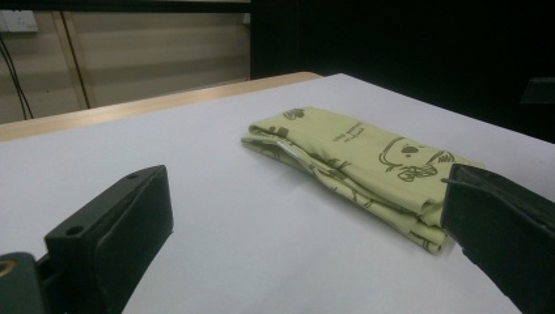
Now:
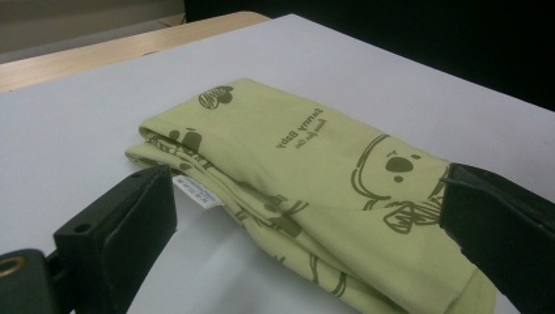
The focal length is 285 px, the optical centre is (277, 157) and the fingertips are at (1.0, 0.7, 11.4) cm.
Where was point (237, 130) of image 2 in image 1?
[308, 131]
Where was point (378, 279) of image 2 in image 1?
[392, 195]
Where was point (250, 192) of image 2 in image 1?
[316, 159]
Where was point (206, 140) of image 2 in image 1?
[291, 132]
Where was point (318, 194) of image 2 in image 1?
[358, 162]
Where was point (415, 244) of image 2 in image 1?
[415, 185]
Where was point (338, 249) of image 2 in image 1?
[368, 183]
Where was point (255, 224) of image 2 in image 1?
[320, 174]
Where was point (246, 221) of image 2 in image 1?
[315, 169]
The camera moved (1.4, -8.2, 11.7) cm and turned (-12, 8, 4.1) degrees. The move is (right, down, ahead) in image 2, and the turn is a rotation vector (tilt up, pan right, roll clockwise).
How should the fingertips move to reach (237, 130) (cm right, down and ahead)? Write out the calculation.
In image 1: (308, 131)
Lens distortion: small
Corrected for the turn = (308, 131) rotated by (12, -8, -4.1) degrees = (264, 68)
Parallax in y = 68 - 130 = -62 px
Pixels from centre = 68 - 157 = -89 px
Depth = (focal length * move down - pixels from centre * move ahead) / parallax = (285 * (-8.2) - (-89) * 11.7) / (-62) = (-2337 - (-1041.3)) / (-62) = -1295.7 / (-62) = 20.9 cm
Right of the camera = (x - centre x) * depth / focal length = (237 - 277) * 20.9 / 285 = -2.9 cm
Down from the camera = (y - centre y) * depth / focal length = (130 - 157) * 20.9 / 285 = -2.0 cm
Offset = (right, down, depth) - fingertips = (-2.9, -2.0, 20.9) - (1.0, 0.7, 11.4) = (-3.9, -2.7, 9.5) cm
Between the fingers? no
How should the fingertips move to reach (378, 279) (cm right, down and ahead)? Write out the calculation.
In image 1: (392, 195)
Lens distortion: small
Corrected for the turn = (392, 195) rotated by (12, -8, -4.1) degrees = (348, 128)
Parallax in y = 128 - 279 = -151 px
Pixels from centre = 128 - 157 = -29 px
Depth = (focal length * move down - pixels from centre * move ahead) / parallax = (285 * (-8.2) - (-29) * 11.7) / (-151) = (-2337 - (-339.3)) / (-151) = -1997.7 / (-151) = 13.2 cm
Right of the camera = (x - centre x) * depth / focal length = (378 - 277) * 13.2 / 285 = 4.7 cm
Down from the camera = (y - centre y) * depth / focal length = (279 - 157) * 13.2 / 285 = 5.7 cm
Offset = (right, down, depth) - fingertips = (4.7, 5.7, 13.2) - (1.0, 0.7, 11.4) = (3.7, 5.0, 1.8) cm
Between the fingers? no
